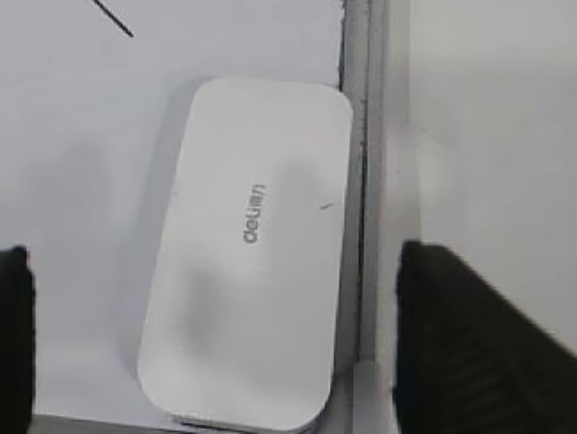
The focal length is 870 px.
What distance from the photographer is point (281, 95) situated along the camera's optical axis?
0.33m

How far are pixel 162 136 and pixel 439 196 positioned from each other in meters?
0.11

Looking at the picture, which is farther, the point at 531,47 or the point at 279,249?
the point at 531,47

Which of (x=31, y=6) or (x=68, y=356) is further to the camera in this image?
(x=31, y=6)

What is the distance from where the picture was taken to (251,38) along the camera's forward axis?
37.3 cm

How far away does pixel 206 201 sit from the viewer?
0.30 m

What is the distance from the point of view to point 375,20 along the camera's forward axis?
14.84 inches

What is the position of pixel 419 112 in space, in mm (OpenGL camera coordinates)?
(54, 43, -361)

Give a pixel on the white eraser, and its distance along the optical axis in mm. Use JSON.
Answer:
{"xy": [251, 253], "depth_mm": 289}

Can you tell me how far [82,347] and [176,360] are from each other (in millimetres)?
49

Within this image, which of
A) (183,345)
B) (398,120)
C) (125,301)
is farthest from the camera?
(398,120)

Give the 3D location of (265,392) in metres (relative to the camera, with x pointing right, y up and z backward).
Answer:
(-0.007, -0.053, -0.273)

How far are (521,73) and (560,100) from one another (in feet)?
0.06

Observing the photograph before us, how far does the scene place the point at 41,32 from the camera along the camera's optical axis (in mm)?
375

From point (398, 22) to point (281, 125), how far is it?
0.10 metres

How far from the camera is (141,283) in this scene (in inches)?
12.57

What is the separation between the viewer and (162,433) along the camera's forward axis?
291 mm

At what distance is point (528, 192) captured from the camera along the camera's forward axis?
1.132 ft
